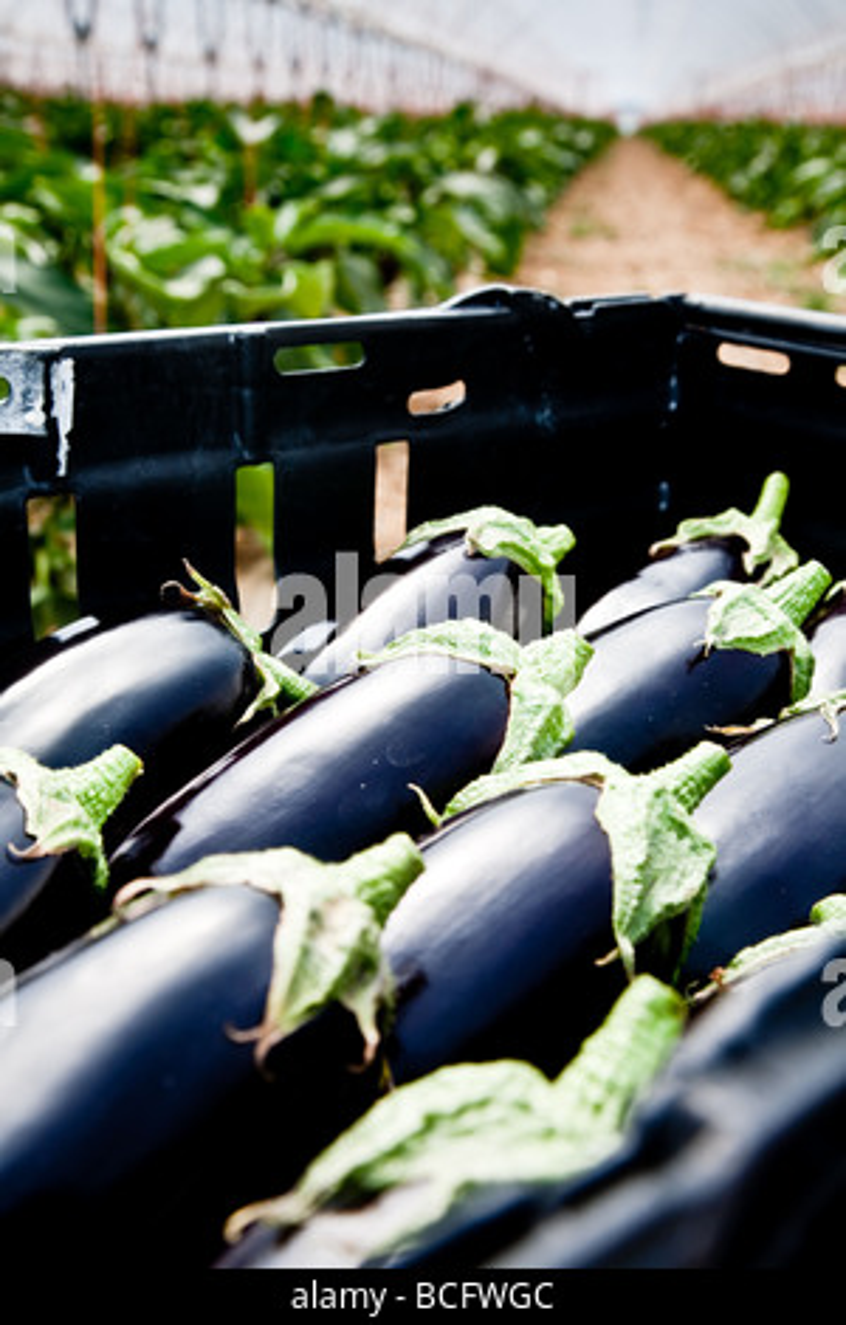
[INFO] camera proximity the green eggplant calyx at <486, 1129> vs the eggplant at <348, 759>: the green eggplant calyx
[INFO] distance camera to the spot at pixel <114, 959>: 0.58 m
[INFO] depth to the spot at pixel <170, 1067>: 0.56 m
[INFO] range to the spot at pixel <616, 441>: 0.98 m
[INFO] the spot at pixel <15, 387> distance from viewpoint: 0.79 m
